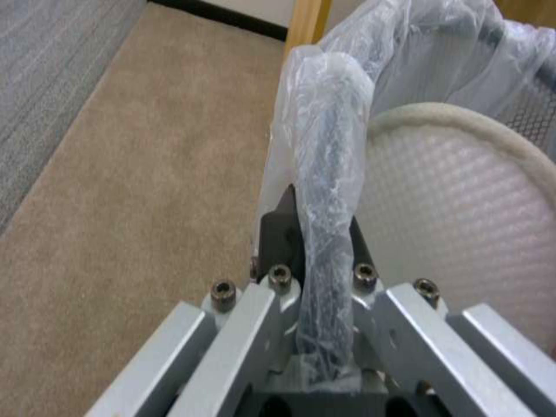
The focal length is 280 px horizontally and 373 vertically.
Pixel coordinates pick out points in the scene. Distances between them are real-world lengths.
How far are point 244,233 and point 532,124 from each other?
1.747 ft

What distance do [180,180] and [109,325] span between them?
294 mm

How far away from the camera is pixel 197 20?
1228 mm

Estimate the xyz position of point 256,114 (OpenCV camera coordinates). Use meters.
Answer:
(-0.070, -0.233, 0.927)

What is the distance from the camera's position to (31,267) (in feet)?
1.58

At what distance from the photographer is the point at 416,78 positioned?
158mm

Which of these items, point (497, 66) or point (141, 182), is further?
point (141, 182)

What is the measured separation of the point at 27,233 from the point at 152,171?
0.25 metres

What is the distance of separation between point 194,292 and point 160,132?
0.38 metres

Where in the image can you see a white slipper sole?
[463, 209]

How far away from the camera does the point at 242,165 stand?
0.77m

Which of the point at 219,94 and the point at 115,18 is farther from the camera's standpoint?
the point at 115,18

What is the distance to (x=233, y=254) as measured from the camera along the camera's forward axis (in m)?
0.60

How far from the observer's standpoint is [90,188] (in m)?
0.60

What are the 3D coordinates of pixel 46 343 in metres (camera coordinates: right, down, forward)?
(-0.353, 0.153, 0.427)

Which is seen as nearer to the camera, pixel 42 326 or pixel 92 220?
pixel 42 326

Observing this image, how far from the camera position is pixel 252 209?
68.3 cm

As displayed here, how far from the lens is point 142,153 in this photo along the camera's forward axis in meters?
0.69
